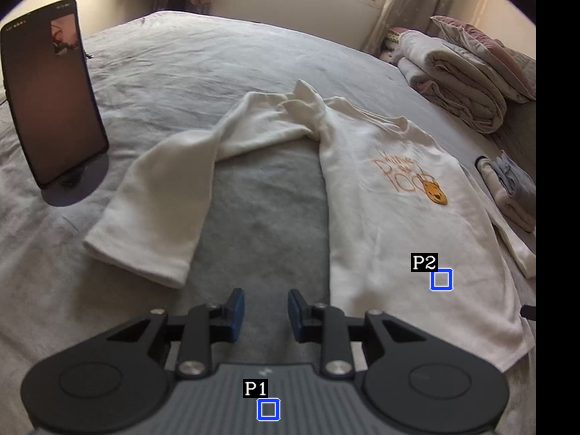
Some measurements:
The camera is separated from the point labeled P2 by 0.21 m.
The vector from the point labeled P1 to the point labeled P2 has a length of 0.25 m.
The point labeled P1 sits 0.05 m from the camera.
